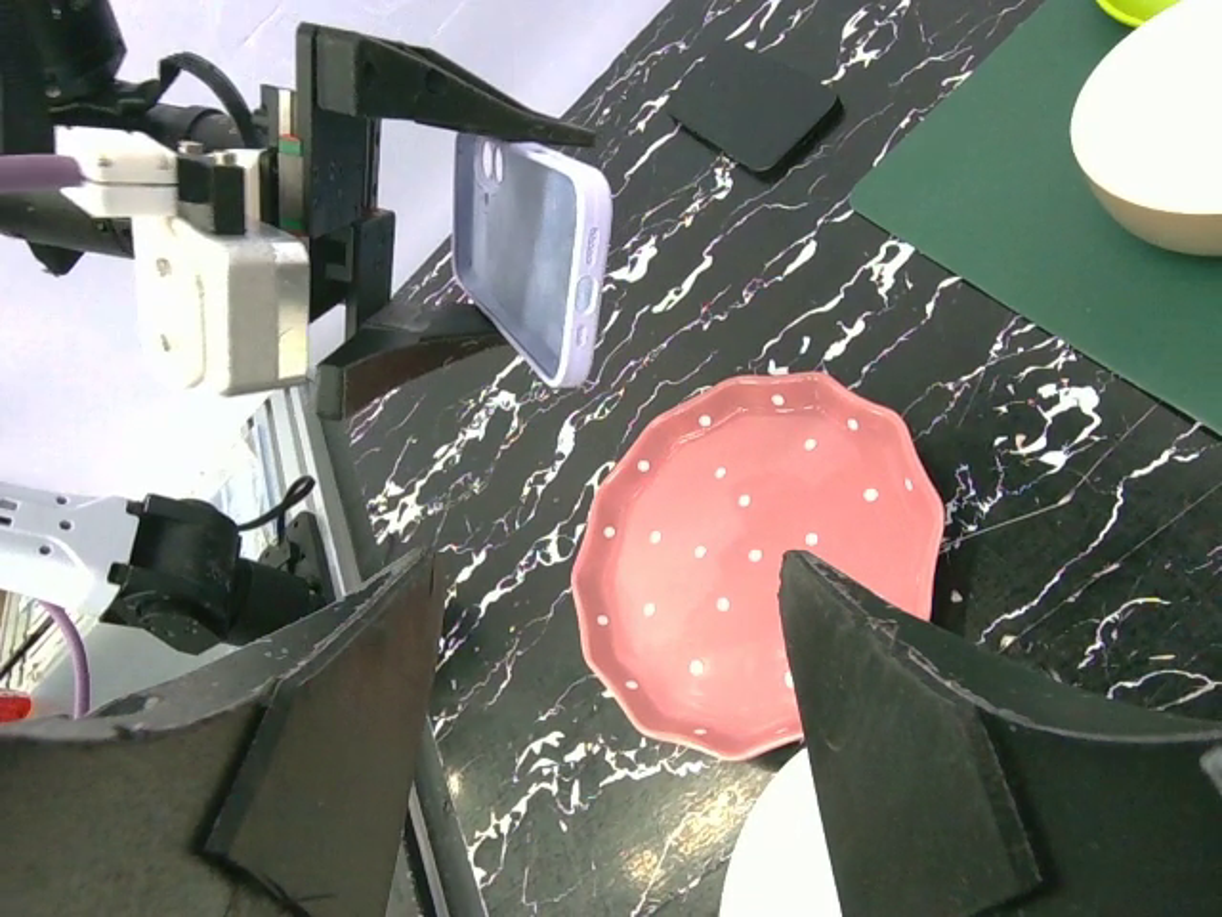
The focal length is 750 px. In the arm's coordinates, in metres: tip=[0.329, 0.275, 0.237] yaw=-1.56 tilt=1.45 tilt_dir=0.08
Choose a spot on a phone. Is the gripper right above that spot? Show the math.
Phone: at (531, 209)
Spot straight below the gripper: (906, 751)
Error right in the image ≈ -0.051 m
Error up in the image ≈ 0.168 m
Image right, in the arm's axes = (cos(yaw), sin(yaw)) = (cos(-1.56), sin(-1.56)) = (0.011, -1.000)
Image up, in the arm's axes = (-sin(yaw), cos(yaw)) = (1.000, 0.011)
Move = error right * image right + error up * image up = -0.051 * (0.011, -1.000) + 0.168 * (1.000, 0.011) = (0.167, 0.053) m
Goal = tip + move = (0.329, 0.275) + (0.167, 0.053) = (0.496, 0.328) m
Length of the move = sqrt(0.167^2 + 0.053^2) = 0.175 m
Lined up (within 0.02 m)? 0.175 >= 0.02, so no
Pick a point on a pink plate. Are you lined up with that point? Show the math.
Pink plate: at (766, 467)
Spot straight below the gripper: (906, 751)
Error right in the image ≈ -0.038 m
Error up in the image ≈ 0.145 m
Image right, in the arm's axes = (cos(yaw), sin(yaw)) = (cos(-1.56), sin(-1.56)) = (0.011, -1.000)
Image up, in the arm's axes = (-sin(yaw), cos(yaw)) = (1.000, 0.011)
Move = error right * image right + error up * image up = -0.038 * (0.011, -1.000) + 0.145 * (1.000, 0.011) = (0.145, 0.040) m
Goal = tip + move = (0.329, 0.275) + (0.145, 0.040) = (0.474, 0.315) m
Length of the move = sqrt(0.145^2 + 0.040^2) = 0.150 m
Lined up (within 0.02 m)? 0.150 >= 0.02, so no
